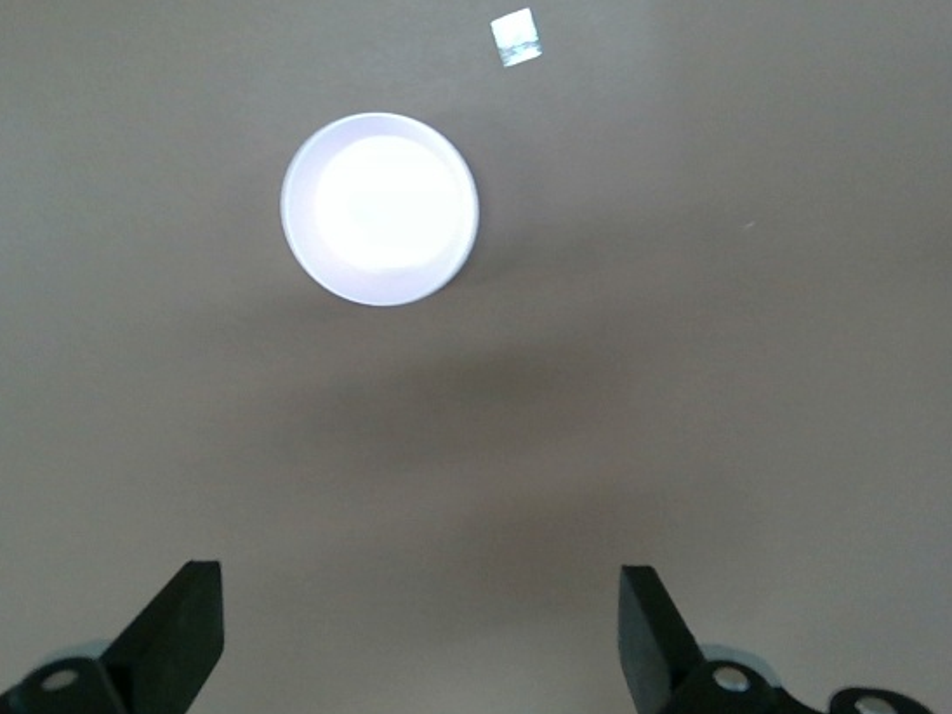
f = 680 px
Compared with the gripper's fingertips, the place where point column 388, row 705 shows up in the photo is lower.
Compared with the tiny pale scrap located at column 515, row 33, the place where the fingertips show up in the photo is lower.
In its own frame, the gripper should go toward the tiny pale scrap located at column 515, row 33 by 0.041 metres right and 0.224 metres up.
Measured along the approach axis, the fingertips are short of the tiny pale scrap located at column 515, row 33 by 0.286 metres.
